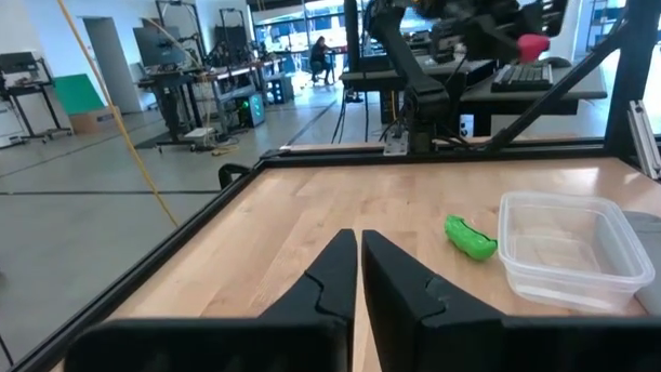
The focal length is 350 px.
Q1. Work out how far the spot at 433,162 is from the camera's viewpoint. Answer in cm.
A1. Roughly 74.4 cm.

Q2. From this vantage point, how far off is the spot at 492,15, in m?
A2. Roughly 0.470 m.

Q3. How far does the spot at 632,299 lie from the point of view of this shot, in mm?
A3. Roughly 337 mm.

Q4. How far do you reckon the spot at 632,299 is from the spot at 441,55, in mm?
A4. Roughly 368 mm.

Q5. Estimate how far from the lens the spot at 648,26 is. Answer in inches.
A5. Roughly 22.6 in.

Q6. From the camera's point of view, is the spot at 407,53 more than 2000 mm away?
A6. No.

